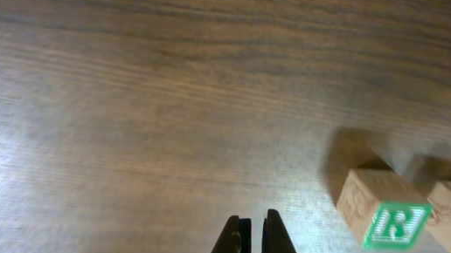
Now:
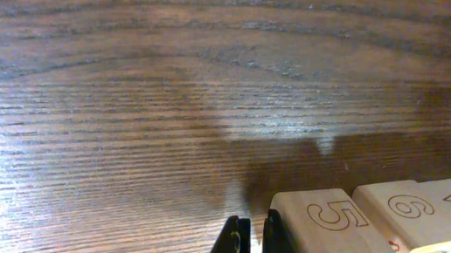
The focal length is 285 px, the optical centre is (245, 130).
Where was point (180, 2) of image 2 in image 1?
[367, 52]
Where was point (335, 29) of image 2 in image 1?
[436, 77]
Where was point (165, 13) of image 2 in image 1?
[358, 57]
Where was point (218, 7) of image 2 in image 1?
[383, 58]
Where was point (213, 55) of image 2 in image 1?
[372, 81]
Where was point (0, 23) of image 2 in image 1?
[290, 50]
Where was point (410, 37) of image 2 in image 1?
out of view
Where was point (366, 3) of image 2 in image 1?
out of view
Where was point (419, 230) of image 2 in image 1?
out of view
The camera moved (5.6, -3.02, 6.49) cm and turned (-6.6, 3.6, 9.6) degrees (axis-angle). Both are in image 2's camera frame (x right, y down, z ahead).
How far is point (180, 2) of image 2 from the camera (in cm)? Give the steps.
In image 1: (367, 52)
Lens distortion: small
With the camera's turn undone = (367, 52) rotated by (6.6, -3.6, -9.6) degrees = (334, -1)
Shift in x = 334 - 180 = 154 px
Pixels from centre = 334 - 245 = 89 px
Depth = (focal length * move right - pixels from centre * move ahead) / shift = (285 * 5.6 - 89 * 6.49) / 154 = (1596 - 577.61) / 154 = 1018.39 / 154 = 6.6 cm
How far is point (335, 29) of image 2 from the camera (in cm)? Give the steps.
In image 1: (436, 77)
Lens distortion: small
With the camera's turn undone = (436, 77) rotated by (6.6, -3.6, -9.6) degrees = (403, 15)
Shift in x = 403 - 335 = 68 px
Pixels from centre = 403 - 245 = 158 px
Depth = (focal length * move right - pixels from centre * move ahead) / shift = (285 * 5.6 - 158 * 6.49) / 68 = (1596 - 1025.42) / 68 = 570.58 / 68 = 8.4 cm
